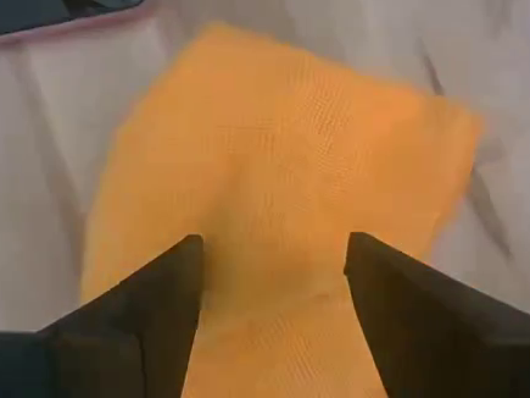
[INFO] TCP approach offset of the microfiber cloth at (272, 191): 1.8 centimetres
